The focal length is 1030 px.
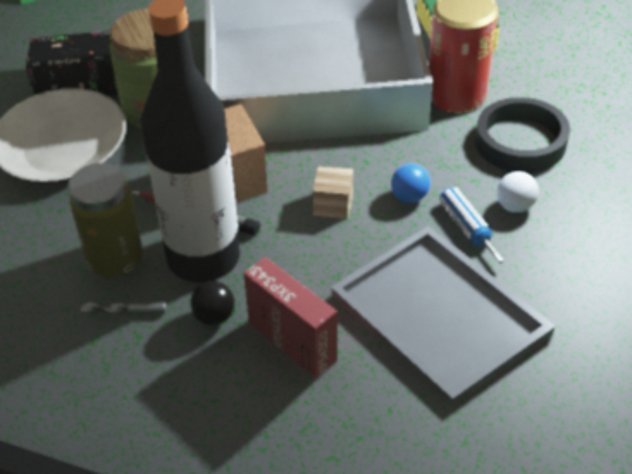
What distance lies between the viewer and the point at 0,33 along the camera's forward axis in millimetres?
1313

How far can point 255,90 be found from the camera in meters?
1.21

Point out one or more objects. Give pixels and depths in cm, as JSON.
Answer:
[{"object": "tray", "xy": [441, 314], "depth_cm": 98.3}, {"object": "ball", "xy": [212, 302], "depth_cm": 95.0}, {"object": "box", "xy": [291, 316], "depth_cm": 90.3}, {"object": "block", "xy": [333, 192], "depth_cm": 104.9}]

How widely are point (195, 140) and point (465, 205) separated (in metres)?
0.31

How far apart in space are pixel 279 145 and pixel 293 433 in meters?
0.37

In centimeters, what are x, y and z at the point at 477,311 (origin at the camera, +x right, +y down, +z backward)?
(14.9, 6.9, -98.5)

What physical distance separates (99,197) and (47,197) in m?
0.18

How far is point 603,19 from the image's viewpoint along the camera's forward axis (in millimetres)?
1287

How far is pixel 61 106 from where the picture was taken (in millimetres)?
1187

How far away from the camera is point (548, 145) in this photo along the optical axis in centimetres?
110.5

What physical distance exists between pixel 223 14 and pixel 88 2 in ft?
0.68

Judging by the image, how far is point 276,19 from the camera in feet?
4.23

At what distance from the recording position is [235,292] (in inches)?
39.69

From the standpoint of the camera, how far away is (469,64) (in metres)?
1.12

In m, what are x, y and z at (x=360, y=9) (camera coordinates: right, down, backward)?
(0.054, -0.282, -1.292)
